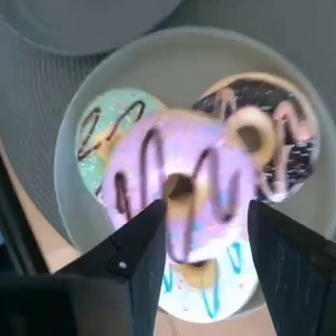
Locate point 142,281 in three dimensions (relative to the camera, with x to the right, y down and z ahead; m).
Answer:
(-0.005, 0.025, 0.066)

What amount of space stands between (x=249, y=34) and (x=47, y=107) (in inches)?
6.62

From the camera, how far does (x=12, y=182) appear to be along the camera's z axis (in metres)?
0.276

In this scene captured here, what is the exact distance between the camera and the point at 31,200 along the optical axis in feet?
0.886

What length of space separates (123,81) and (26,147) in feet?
0.354

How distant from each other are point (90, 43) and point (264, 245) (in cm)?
20.1

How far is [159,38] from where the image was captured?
20.0cm

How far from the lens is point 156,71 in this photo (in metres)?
0.218

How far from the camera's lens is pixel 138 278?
0.204 feet

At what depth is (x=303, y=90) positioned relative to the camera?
17.4 cm

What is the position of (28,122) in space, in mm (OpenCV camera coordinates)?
(-118, -38, 262)

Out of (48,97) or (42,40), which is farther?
(48,97)

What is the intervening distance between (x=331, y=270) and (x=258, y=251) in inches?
1.37

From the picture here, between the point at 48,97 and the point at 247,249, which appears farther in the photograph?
the point at 48,97

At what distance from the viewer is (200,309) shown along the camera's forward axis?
0.618ft

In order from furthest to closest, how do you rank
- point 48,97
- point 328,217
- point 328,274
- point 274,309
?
point 48,97
point 328,217
point 274,309
point 328,274

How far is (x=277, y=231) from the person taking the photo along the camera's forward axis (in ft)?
0.262
